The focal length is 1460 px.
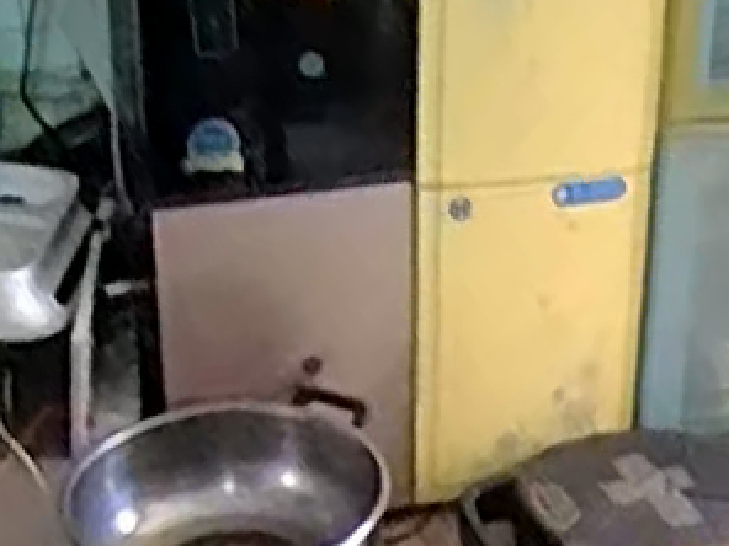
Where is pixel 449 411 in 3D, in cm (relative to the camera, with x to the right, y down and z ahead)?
(11.0, 17.9, 189.4)

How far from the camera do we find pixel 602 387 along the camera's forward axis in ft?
6.249

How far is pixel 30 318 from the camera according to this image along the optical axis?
5.521 ft

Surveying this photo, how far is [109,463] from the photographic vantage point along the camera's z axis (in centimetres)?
169.5

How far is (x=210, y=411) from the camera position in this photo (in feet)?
5.686

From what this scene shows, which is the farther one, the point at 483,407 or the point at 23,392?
the point at 483,407

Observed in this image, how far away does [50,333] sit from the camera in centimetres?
169.3

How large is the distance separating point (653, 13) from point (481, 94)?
21.8cm

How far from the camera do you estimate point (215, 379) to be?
5.923 ft

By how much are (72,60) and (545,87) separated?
858 millimetres

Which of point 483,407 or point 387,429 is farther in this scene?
point 483,407

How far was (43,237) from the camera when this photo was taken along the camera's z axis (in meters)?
1.679

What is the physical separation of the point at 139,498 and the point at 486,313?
0.475 metres

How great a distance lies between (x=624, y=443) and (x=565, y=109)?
434 mm

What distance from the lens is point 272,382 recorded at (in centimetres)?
179.5

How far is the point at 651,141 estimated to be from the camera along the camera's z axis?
1.753 metres

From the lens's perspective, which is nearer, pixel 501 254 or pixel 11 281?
pixel 11 281

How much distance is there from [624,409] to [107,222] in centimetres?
73.9

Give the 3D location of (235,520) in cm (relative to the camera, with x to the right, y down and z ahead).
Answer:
(-14.6, 28.3, 170.3)

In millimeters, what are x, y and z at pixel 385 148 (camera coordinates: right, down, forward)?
(27, -157, 1842)

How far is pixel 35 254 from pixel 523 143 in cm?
56.9
